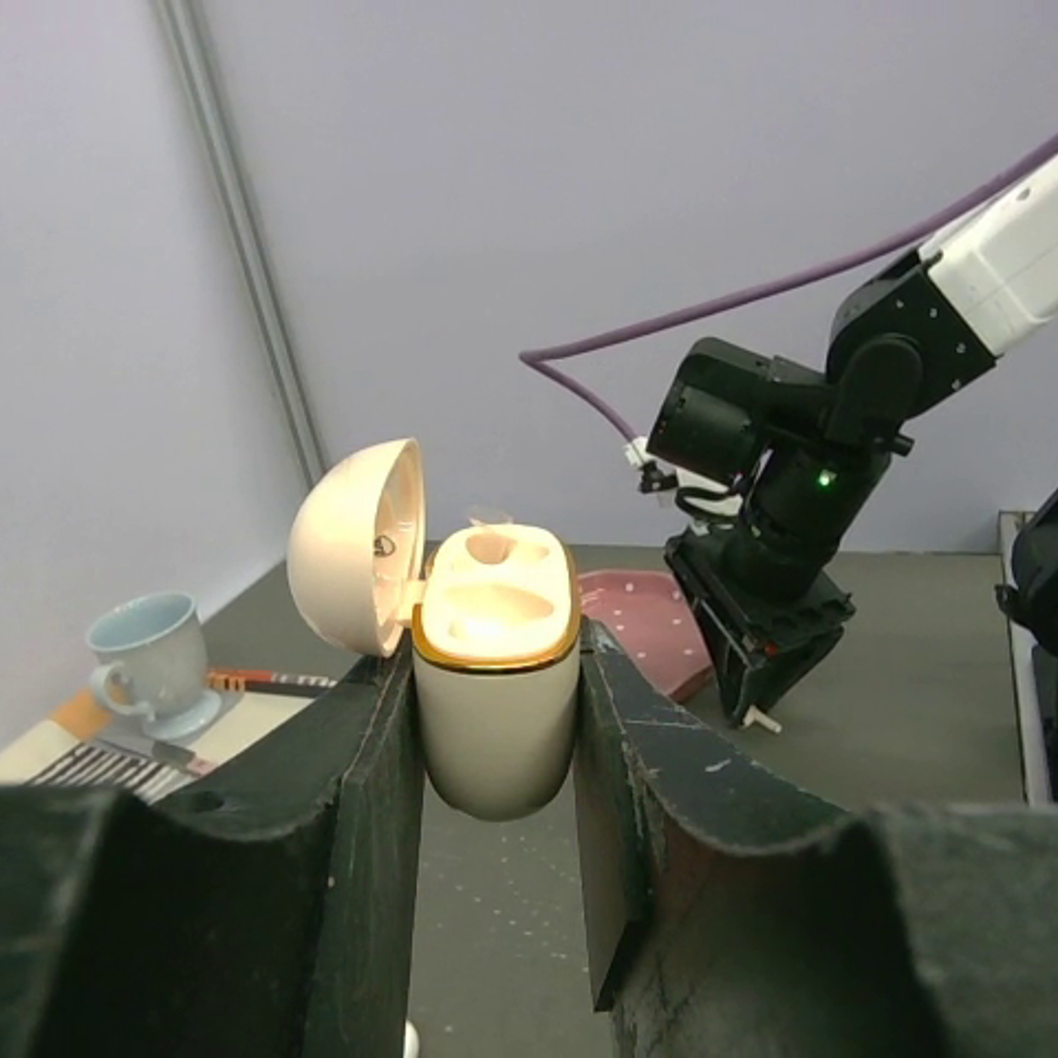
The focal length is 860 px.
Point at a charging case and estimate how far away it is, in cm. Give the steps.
Position in the image: (490, 616)
Endpoints: (342, 464), (569, 759)
Size in pixels = √((569 − 342)² + (759 − 464)²) = 372 px
Actual size ≈ 5.2 cm
Depth = focal length × actual size ÷ size in pixels = 860 × 5.2 ÷ 372 = 12.0 cm
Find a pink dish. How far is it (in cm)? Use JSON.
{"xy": [638, 605], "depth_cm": 72.0}
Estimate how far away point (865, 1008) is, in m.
0.034
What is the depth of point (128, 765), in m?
0.654
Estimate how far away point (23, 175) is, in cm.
71.9
